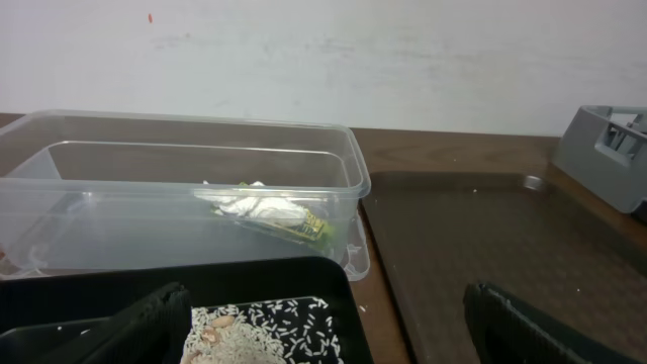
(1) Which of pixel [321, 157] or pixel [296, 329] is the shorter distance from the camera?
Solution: pixel [296, 329]
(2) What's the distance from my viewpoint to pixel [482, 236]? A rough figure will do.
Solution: Close to 15 inches.
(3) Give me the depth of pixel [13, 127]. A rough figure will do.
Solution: Looks like 11 inches.
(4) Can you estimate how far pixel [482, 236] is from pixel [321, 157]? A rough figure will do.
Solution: About 8 inches.
